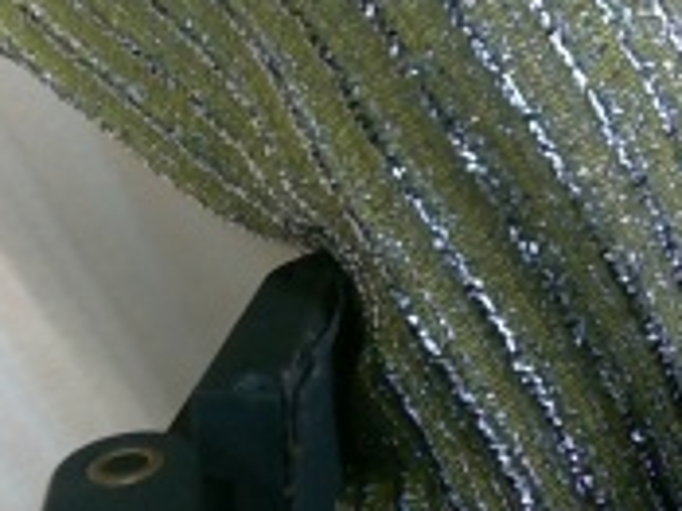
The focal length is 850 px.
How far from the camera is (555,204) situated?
0.247 ft

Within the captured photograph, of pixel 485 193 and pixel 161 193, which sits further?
pixel 161 193

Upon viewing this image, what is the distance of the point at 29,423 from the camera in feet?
0.457

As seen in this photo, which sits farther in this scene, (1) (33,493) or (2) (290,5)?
(1) (33,493)

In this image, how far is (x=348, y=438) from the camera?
8.8 centimetres

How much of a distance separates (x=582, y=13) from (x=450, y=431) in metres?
0.041

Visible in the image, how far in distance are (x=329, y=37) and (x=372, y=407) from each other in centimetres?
3.6

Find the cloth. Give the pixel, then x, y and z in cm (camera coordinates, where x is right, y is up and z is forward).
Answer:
(524, 91), at (1.6, 1.5, 7.4)

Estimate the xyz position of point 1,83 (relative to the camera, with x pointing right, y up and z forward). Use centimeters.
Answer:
(-5.2, 2.7, 14.2)

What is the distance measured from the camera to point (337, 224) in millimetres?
85

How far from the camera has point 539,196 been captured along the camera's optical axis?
0.247 ft

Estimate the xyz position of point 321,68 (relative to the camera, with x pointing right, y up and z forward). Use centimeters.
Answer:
(-0.1, 1.7, 7.9)

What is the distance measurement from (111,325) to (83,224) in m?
0.017

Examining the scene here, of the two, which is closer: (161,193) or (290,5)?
(290,5)

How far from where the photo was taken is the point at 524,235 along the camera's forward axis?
0.076m

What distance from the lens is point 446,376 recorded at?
8.0 cm

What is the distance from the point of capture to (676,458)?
0.261 feet
